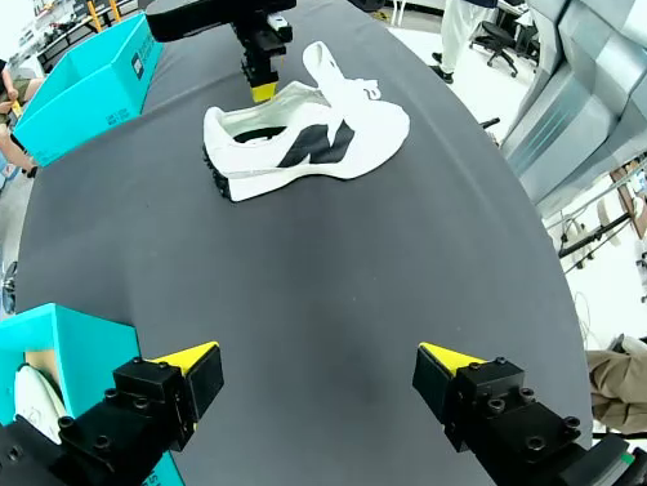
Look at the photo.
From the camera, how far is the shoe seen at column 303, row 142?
12 inches.
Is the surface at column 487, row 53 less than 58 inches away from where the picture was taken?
Nope.
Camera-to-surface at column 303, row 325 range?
11 inches.
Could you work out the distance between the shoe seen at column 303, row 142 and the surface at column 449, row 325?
11 inches.
